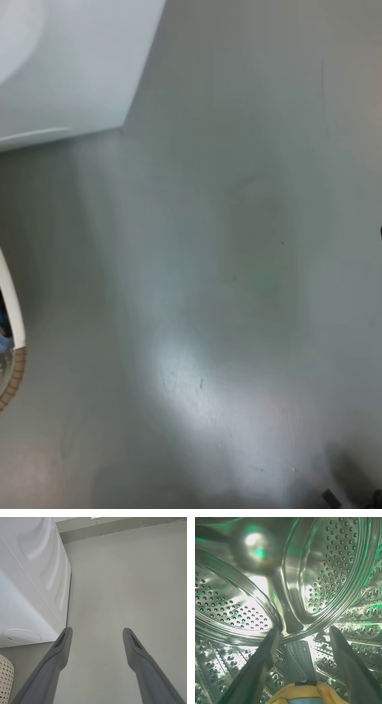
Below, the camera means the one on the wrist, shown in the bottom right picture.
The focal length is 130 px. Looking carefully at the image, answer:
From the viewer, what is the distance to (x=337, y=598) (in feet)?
0.948

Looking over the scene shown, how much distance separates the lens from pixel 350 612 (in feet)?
0.887

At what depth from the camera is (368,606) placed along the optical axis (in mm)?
229

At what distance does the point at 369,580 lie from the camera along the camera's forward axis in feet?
0.769

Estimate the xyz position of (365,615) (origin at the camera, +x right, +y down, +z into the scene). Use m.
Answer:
(0.150, 0.011, 0.228)

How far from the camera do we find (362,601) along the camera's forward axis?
0.813 feet

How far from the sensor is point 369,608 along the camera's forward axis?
0.227 m

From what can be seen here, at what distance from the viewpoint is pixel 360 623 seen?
0.235 m

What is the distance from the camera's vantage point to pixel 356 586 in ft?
0.839

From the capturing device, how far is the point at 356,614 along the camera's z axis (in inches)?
9.92
